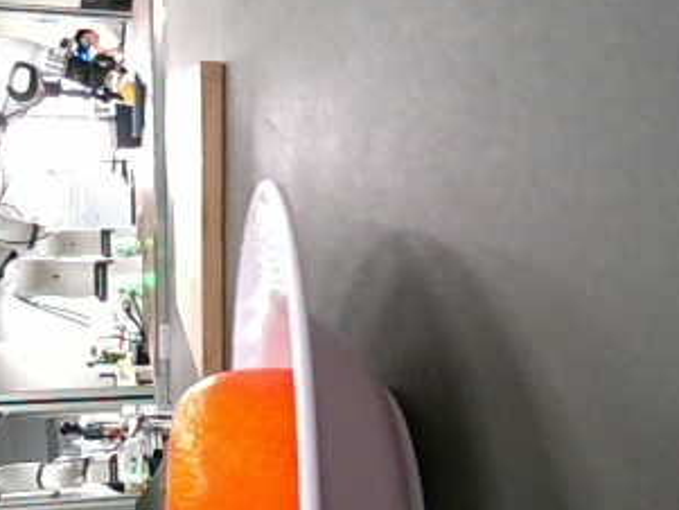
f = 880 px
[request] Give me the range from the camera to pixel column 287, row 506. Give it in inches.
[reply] Somewhere near 8.4 inches.
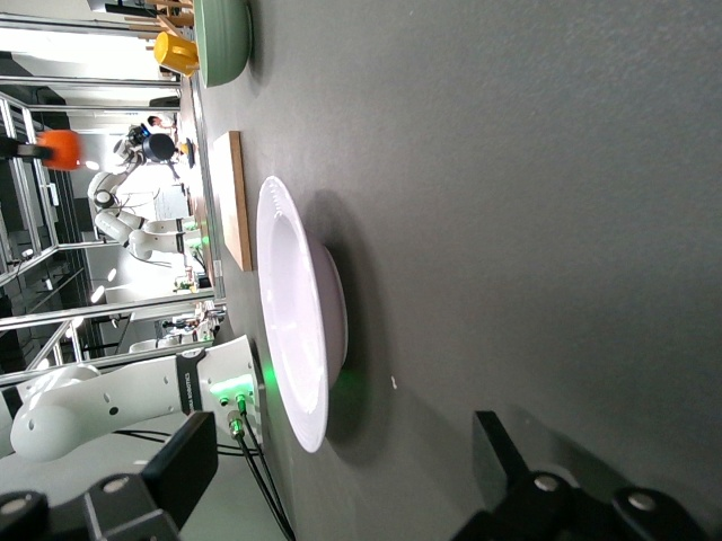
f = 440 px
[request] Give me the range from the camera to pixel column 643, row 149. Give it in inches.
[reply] Somewhere near 4.2 inches.
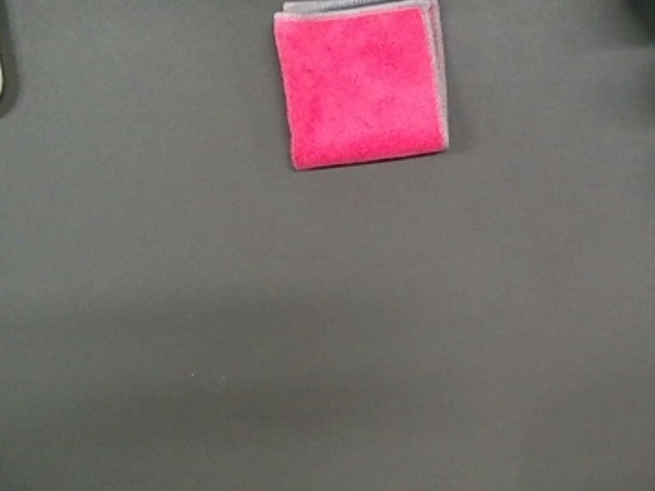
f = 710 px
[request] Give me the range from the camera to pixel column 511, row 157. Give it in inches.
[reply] Somewhere near 21.8 inches.
